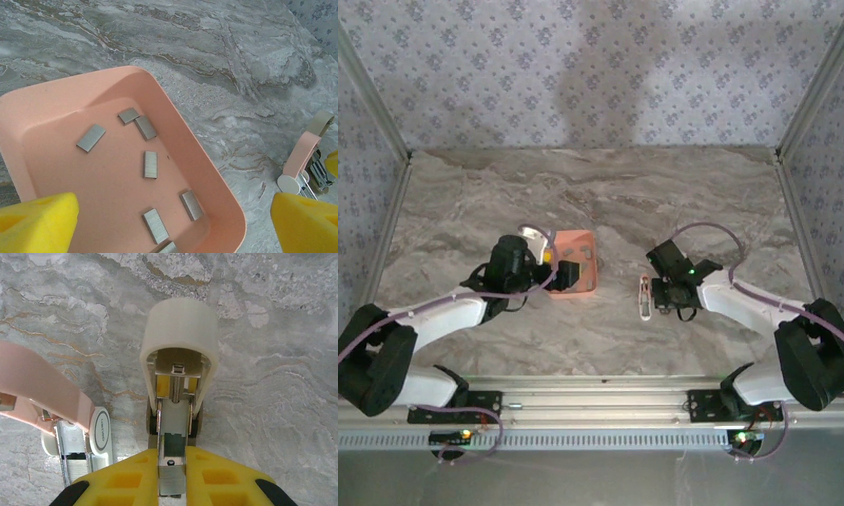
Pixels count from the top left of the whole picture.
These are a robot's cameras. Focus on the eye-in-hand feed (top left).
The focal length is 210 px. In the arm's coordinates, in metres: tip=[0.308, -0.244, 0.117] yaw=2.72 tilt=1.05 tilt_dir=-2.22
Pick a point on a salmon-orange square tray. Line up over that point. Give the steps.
Salmon-orange square tray: at (175, 126)
Spot straight below the gripper: (130, 228)
Gap right in the image ≈ 0.026 m
Gap up in the image ≈ 0.086 m
Image right, in the arm's axes = (cos(yaw), sin(yaw)) = (cos(2.72), sin(2.72)) = (-0.912, 0.409)
Image up, in the arm's axes = (-sin(yaw), cos(yaw)) = (-0.409, -0.912)
Move = gap right * image right + gap up * image up = 0.026 * (-0.912, 0.409) + 0.086 * (-0.409, -0.912) = (-0.059, -0.068) m
Goal = tip + move = (0.308, -0.244) + (-0.059, -0.068) = (0.249, -0.312) m
Length of the move = sqrt((-0.059)^2 + (-0.068)^2) = 0.090 m
Already lined up (within 0.02 m)? 0.090 >= 0.02, so no
